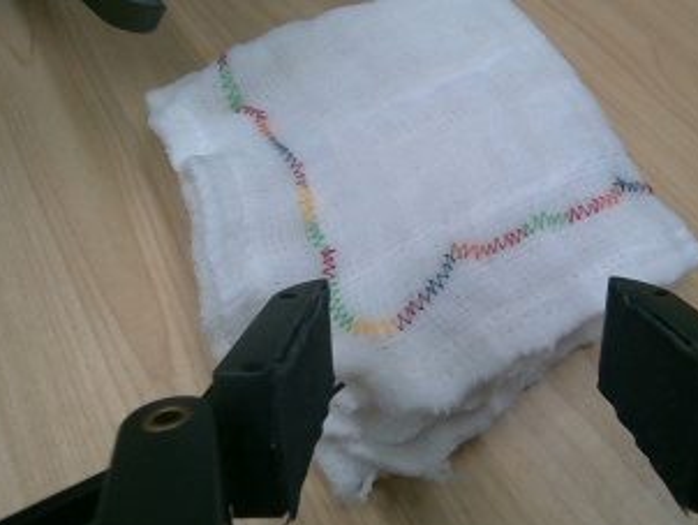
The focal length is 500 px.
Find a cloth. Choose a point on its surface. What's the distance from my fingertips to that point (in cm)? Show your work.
Where the fingertips would meet: at (463, 316), depth ≈ 11.2 cm
Cloth: at (398, 158), depth ≈ 14.6 cm
Ahead = object depth − fingertip depth = 14.6 − 11.2 = 3.4 cm
Right of the fingertips ≈ -1.6 cm
Down from the fingertips ≈ -4.3 cm
Total distance = √(ahead² + right² + down²) = √(3.4² + (-1.6)² + (-4.3)²) = 5.7 cm
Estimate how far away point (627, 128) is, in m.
0.199
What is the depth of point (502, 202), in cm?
14.2
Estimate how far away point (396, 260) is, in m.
0.133
